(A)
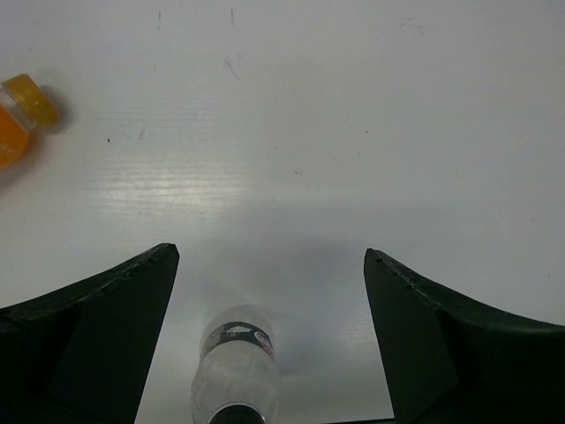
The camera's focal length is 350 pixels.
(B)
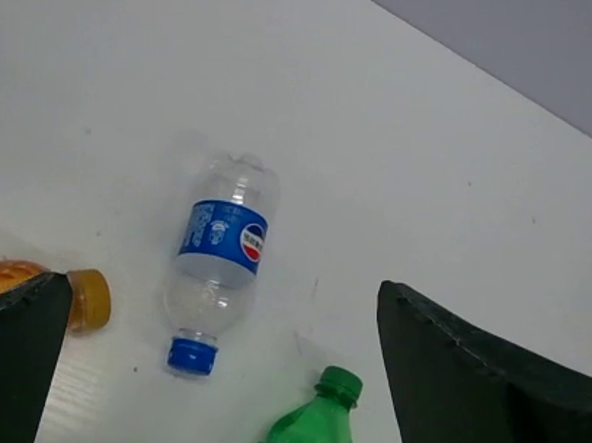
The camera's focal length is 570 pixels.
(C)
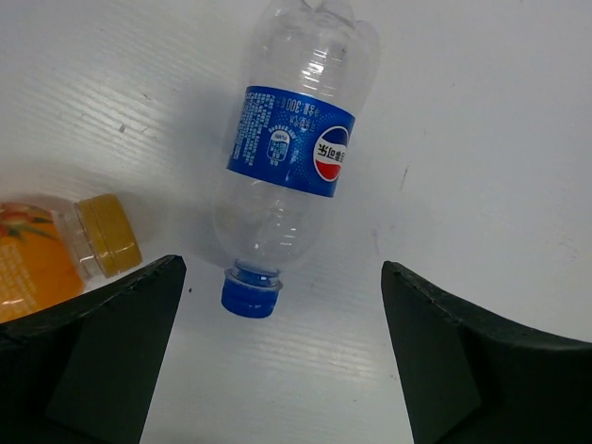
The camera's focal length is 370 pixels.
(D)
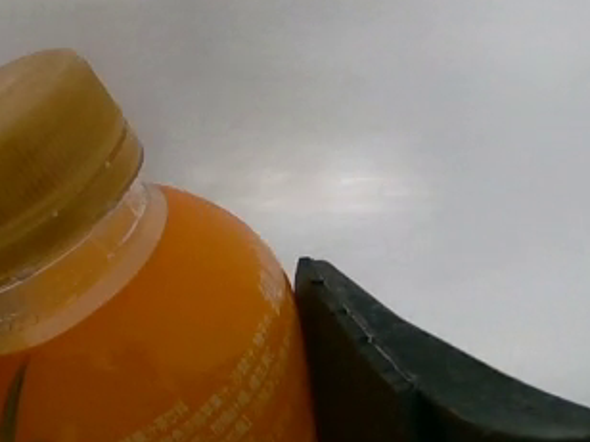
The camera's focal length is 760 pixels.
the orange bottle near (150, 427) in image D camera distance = 100mm
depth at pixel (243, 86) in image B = 490mm
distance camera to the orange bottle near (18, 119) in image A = 258mm
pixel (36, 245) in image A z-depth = 295mm
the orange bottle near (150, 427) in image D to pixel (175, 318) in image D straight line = 15mm
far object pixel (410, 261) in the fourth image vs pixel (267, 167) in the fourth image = Pixel (410, 261) in the fourth image
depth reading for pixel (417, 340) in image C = 107mm
